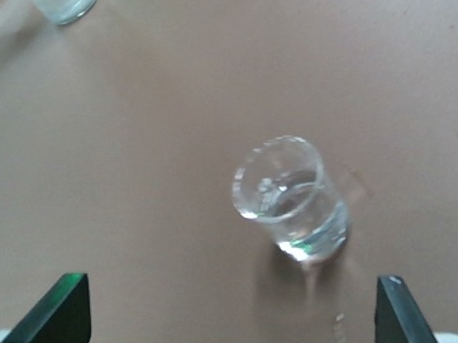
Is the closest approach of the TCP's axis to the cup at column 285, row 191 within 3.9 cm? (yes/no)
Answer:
Yes
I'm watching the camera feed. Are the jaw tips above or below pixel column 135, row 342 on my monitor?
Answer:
Above
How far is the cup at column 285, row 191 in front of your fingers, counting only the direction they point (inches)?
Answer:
4.6 in
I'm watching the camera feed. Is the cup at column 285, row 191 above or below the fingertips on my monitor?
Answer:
Above
